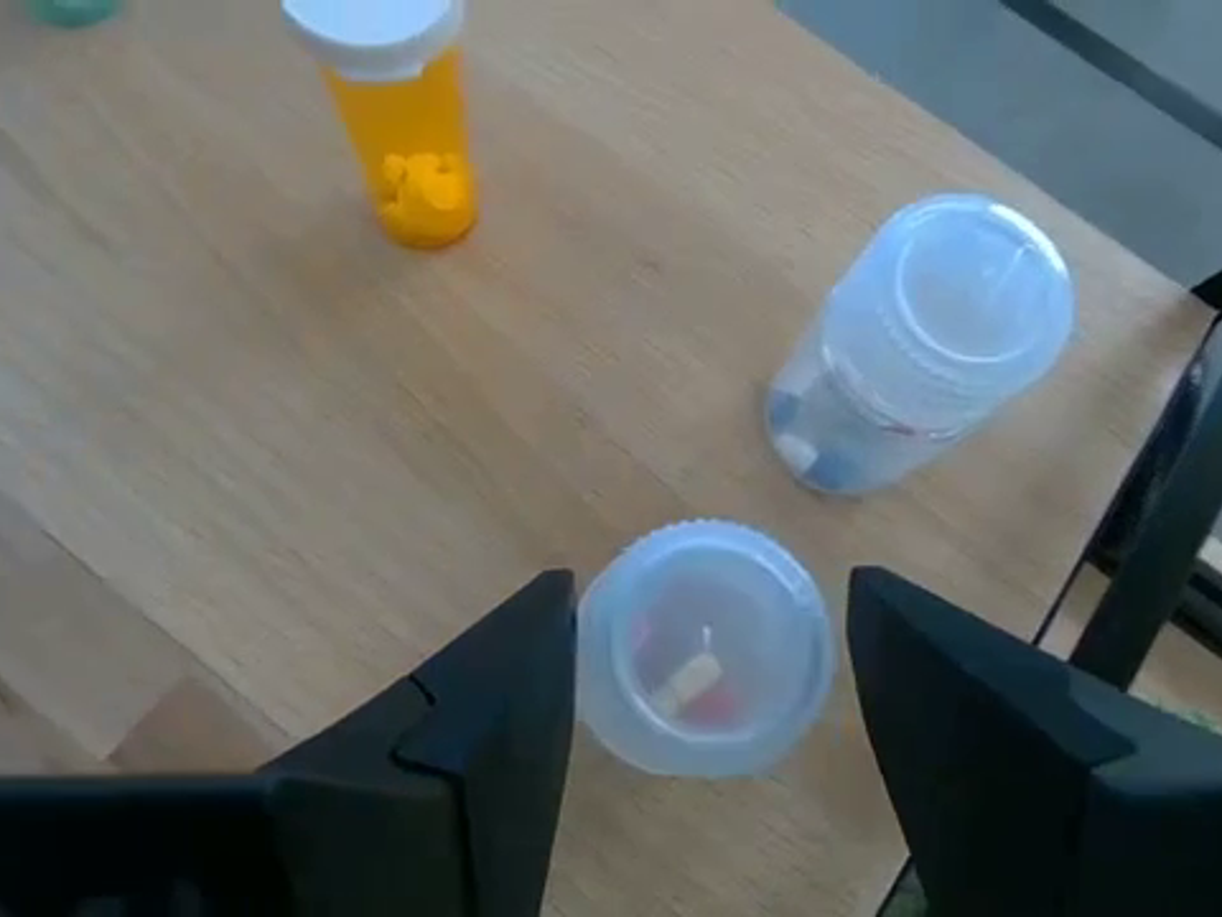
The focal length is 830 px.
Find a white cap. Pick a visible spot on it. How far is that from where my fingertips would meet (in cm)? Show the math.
Where the fingertips would meet: at (728, 601), depth ≈ 10.9 cm
White cap: at (372, 39), depth ≈ 11.6 cm
Forward = object depth − fingertip depth = 11.6 − 10.9 = 0.7 cm
Right of the fingertips ≈ -4.9 cm
Down from the fingertips ≈ -7.8 cm
Distance = √(forward² + right² + down²) = √(0.7² + (-4.9)² + (-7.8)²) = 9.2 cm
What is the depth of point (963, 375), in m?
0.113
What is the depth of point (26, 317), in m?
0.161
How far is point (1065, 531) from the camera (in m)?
0.173
